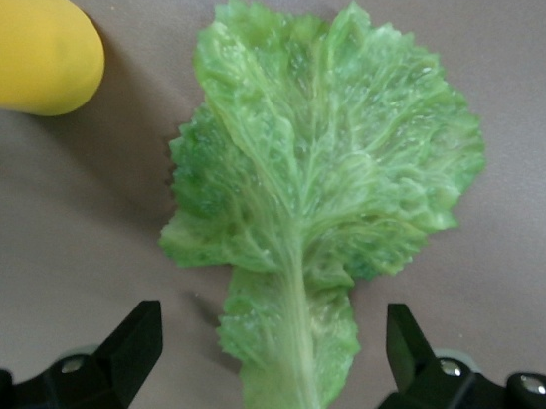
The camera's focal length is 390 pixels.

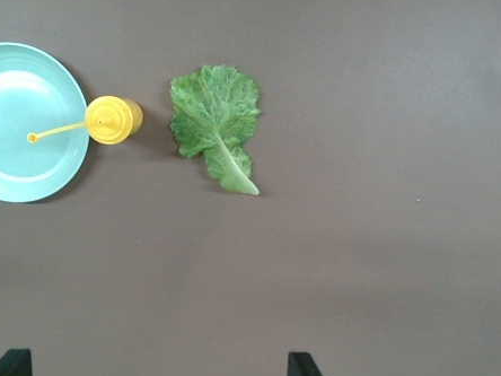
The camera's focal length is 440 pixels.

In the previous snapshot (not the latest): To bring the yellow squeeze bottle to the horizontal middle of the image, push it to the right.
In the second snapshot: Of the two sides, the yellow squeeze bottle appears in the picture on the left.
